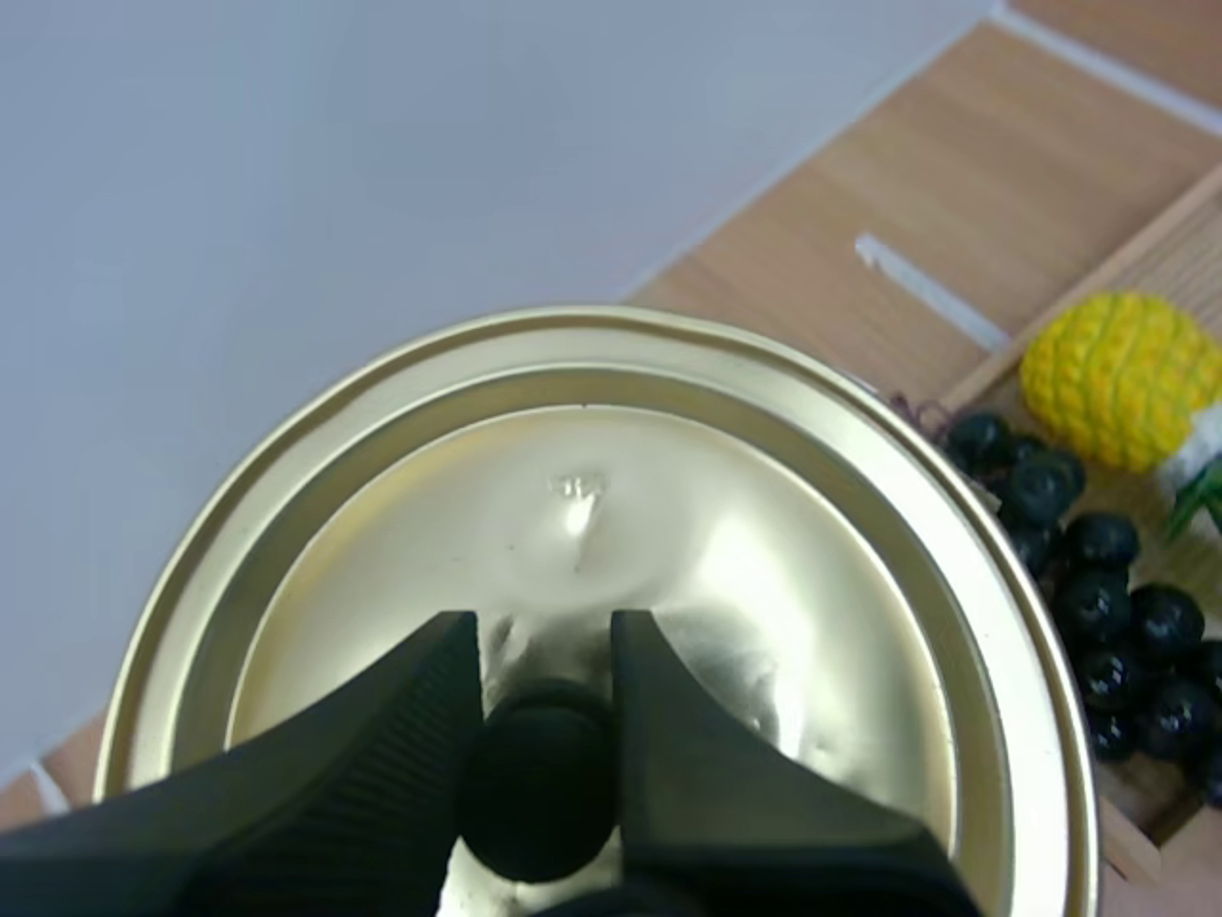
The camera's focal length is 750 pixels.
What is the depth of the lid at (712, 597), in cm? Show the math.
Actual size ≈ 15.5 cm
Endpoints: (193, 528), (1054, 643)
Apparent size = √((1054 - 193)² + (643 - 528)²) = 869 px
Depth = focal length · actual size / apparent size = 750 · 15.5 / 869 = 13.4 cm
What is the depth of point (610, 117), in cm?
35.1
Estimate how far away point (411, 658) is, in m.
0.102
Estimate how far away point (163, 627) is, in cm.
13.9
